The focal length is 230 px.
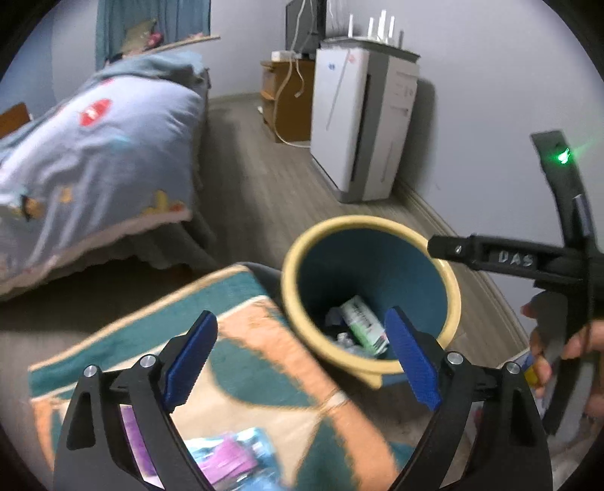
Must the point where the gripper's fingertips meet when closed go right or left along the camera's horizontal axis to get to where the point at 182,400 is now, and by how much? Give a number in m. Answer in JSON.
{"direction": "left", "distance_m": 0.043}

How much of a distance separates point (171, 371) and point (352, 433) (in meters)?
0.224

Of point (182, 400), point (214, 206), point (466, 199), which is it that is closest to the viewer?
point (182, 400)

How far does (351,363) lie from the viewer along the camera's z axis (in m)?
0.222

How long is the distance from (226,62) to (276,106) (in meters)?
1.781

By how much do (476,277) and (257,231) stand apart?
73.3 cm

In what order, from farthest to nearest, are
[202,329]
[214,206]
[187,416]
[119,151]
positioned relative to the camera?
[214,206] > [119,151] > [187,416] > [202,329]

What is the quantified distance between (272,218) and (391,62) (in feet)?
2.151

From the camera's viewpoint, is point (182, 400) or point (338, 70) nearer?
point (182, 400)

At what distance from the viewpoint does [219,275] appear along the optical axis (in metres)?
0.324

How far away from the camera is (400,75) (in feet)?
1.726

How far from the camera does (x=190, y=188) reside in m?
0.349

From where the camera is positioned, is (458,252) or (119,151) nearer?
(458,252)

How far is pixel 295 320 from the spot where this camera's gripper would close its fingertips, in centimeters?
13.5

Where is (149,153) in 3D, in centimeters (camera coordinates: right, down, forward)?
(-23.0, -14.4, 27.3)

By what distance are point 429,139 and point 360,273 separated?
59.2 cm

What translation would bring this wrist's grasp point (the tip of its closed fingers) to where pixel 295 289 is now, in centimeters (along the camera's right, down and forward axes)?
(-0.9, 1.5, 15.3)

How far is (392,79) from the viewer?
1.755ft

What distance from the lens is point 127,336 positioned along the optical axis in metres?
0.244

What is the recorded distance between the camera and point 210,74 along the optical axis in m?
1.992

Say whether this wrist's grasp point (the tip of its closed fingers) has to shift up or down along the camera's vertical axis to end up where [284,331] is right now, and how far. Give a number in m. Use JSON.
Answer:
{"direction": "down", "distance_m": 0.066}

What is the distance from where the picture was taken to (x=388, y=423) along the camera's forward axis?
36.7cm

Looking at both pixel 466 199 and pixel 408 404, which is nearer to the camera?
pixel 408 404

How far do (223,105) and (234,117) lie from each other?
661 mm

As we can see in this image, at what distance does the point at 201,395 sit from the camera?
0.213 metres

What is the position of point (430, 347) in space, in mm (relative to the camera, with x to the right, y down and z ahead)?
(50, 38, 75)

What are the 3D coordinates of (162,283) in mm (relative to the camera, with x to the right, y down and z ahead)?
(-401, 96, 574)
